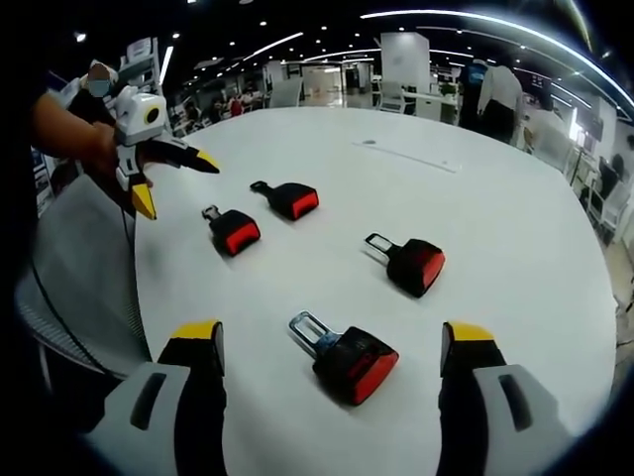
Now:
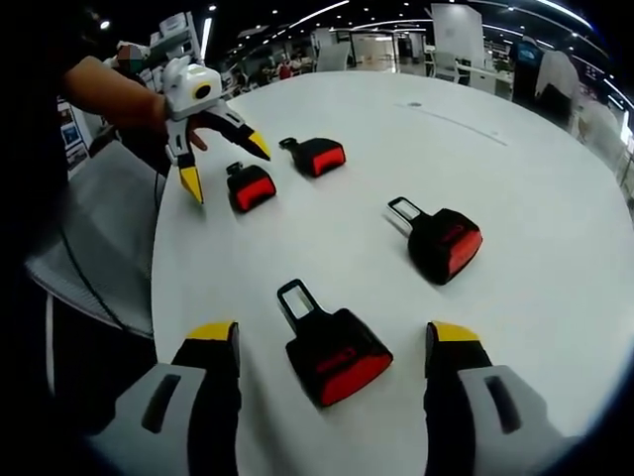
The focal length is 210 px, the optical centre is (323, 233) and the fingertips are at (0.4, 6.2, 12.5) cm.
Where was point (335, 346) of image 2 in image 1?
[356, 354]
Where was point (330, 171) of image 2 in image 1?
[306, 213]
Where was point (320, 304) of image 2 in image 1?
[330, 328]
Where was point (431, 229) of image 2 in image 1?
[404, 256]
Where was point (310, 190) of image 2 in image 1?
[291, 232]
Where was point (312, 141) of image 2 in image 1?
[285, 186]
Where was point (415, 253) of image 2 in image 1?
[394, 276]
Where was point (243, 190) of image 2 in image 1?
[231, 236]
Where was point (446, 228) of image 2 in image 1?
[416, 253]
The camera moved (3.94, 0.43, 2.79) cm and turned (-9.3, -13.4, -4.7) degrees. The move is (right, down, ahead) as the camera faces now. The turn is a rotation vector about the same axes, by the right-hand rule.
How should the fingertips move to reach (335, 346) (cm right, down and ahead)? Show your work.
Same point in image 1: (356, 354)
Lens distortion: noticeable, but triangulation still works here
Corrected for the turn = (356, 354) rotated by (9.3, 13.4, 4.7) degrees = (396, 322)
Disparity in x = 396 - 335 = 61 px
Pixels from centre = 396 - 323 = 73 px
Depth = (focal length * move right - pixels from centre * move ahead) / disparity = (210 * 3.94 - 73 * 2.79) / 61 = (827.4 - 203.67) / 61 = 623.73 / 61 = 10.2 cm
Right of the camera: about 0.6 cm
Down from the camera: about 6.2 cm
From the fingertips = (right, down, depth) - fingertips = (0.6, 6.2, 10.2) - (0.4, 6.2, 12.5) = (0.2, 0.0, -2.3) cm
Between the fingers? yes
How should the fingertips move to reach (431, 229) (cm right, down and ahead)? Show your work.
Same point in image 1: (404, 256)
Lens distortion: too large to triangulate
Depth: about 14.0 cm
Right of the camera: about 7.9 cm
Down from the camera: about -0.3 cm
From the fingertips = (right, down, depth) - fingertips = (7.9, -0.3, 14.0) - (0.4, 6.2, 12.5) = (7.5, -6.5, 1.5) cm
Between the fingers? no
